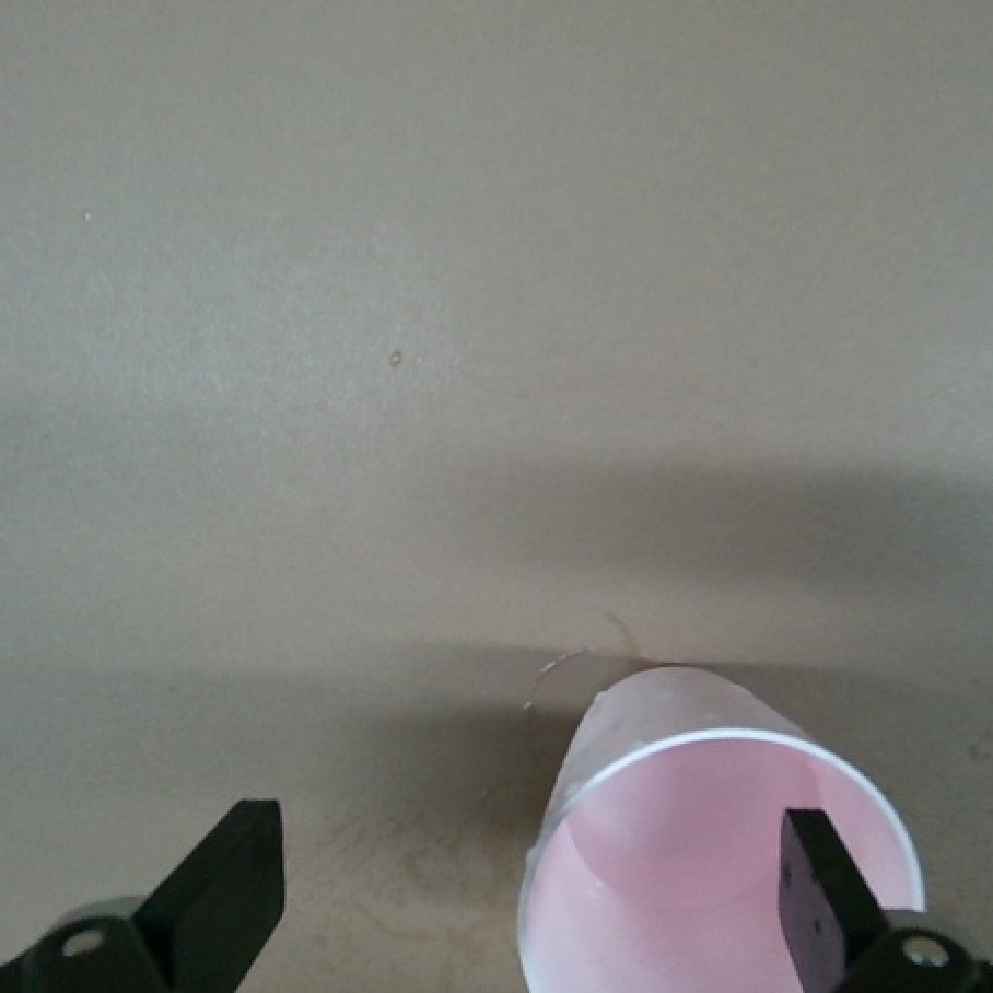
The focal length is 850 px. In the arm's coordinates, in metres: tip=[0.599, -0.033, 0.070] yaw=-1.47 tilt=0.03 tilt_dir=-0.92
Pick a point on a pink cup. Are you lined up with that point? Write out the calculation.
Pink cup: pixel (650, 930)
Spot straight below the gripper: (543, 736)
Offset right in the picture ~ 0.027 m
Offset up in the picture ~ -0.040 m
Picture right, in the arm's axes = (cos(yaw), sin(yaw)) = (cos(-1.47), sin(-1.47)) = (0.101, -0.995)
Picture up, in the arm's axes = (-sin(yaw), cos(yaw)) = (0.995, 0.101)
Move = offset right * picture right + offset up * picture up = 0.027 * (0.101, -0.995) + (-0.040) * (0.995, 0.101) = (-0.037, -0.031) m
Target = tip + move = (0.599, -0.033) + (-0.037, -0.031) = (0.562, -0.064) m
Length of the move = sqrt((-0.037)**2 + (-0.031)**2) = 0.048 m
Lined up (within 0.02 m)? 0.048 >= 0.02, so no
